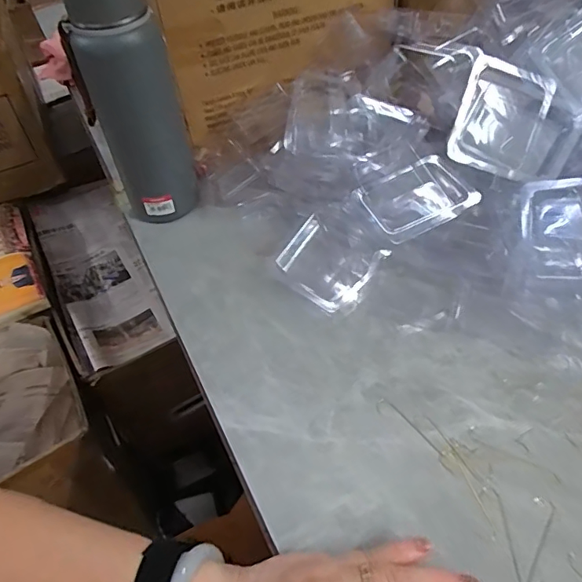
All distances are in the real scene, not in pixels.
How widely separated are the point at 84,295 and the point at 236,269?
24.27 inches

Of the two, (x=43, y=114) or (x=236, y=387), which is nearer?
(x=236, y=387)

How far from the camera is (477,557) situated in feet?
1.104

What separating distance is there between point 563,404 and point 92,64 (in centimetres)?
49.9

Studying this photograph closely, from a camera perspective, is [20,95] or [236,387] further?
[20,95]

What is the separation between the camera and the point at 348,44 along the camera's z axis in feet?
1.875

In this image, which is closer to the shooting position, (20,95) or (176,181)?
(176,181)

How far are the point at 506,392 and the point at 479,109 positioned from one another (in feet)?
0.798

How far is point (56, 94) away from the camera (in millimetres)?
1475

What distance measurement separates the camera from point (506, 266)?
46.9 centimetres

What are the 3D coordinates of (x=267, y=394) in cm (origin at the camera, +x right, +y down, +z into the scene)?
(-2.0, 8.6, 42.3)

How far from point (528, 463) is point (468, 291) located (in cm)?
15.7

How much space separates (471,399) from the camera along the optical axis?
0.409 metres

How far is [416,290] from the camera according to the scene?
478 millimetres

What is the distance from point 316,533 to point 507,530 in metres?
0.126

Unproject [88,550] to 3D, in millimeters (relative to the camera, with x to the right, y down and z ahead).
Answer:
(-131, 166, 328)

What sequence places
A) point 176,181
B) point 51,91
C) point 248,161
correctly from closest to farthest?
point 248,161 → point 176,181 → point 51,91

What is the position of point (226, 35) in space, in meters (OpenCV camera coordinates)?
(-0.073, -0.288, 0.532)

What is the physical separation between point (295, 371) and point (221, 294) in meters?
0.118

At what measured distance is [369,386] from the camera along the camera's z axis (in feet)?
1.385

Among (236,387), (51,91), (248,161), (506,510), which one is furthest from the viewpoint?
(51,91)

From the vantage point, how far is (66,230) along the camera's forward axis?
1.138 m

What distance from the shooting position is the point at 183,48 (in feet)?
1.719
